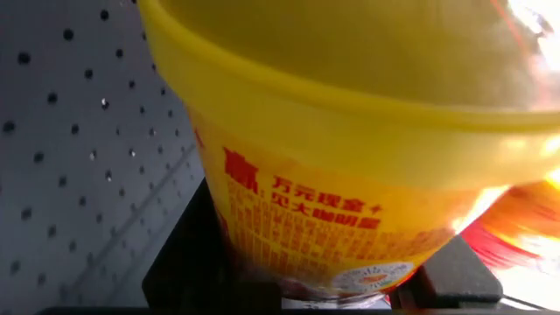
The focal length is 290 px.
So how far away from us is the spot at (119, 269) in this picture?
The z-distance from the camera to the spot at (119, 269) is 26.1 centimeters.
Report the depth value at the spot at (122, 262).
Measured from the camera, the spot at (122, 262) is 26.3 centimeters away.
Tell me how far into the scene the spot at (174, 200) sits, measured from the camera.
Measured from the camera, the spot at (174, 200) is 31.6 centimeters away.
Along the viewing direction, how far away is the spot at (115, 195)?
The spot at (115, 195) lies at roughly 24.2 centimeters from the camera.
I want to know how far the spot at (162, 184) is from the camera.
The distance from the camera to the spot at (162, 184) is 29.3 centimeters.
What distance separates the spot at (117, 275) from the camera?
The spot at (117, 275) has a depth from the camera of 26.0 centimeters.
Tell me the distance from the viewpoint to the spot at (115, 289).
In camera coordinates, the spot at (115, 289) has a depth of 25.9 centimeters.
